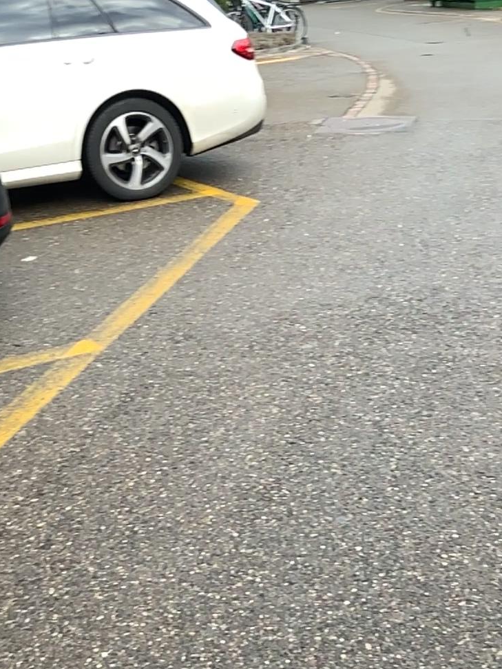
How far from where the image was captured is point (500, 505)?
126 inches

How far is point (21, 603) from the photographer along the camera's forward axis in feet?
9.35

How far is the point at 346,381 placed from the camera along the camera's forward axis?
417 centimetres

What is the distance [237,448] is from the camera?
3.68m

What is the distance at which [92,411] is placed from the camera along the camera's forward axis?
4.03 metres

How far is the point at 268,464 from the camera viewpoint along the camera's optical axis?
3.55m

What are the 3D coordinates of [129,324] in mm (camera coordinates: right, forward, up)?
(-547, 4958, 43)

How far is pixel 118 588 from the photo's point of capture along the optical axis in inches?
114

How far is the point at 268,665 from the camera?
254 cm

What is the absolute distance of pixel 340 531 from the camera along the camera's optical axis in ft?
10.2
